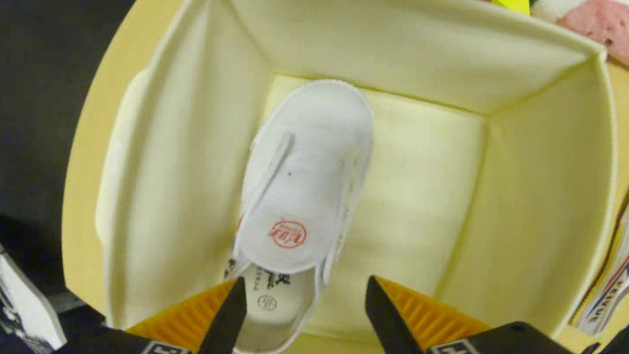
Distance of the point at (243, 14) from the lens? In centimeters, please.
12.8 cm.
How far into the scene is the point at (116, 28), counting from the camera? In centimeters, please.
34.3 cm.
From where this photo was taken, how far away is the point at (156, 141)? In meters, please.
0.109 m.
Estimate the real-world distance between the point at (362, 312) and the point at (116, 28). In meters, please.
0.612 m.
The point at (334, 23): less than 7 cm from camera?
No.
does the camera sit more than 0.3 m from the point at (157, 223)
No.
